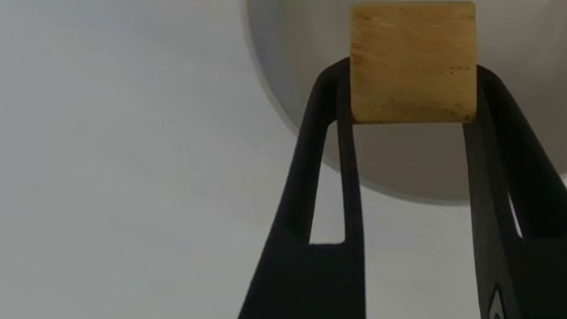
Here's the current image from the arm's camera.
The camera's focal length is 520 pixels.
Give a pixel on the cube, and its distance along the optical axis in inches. [414, 61], 4.3 in
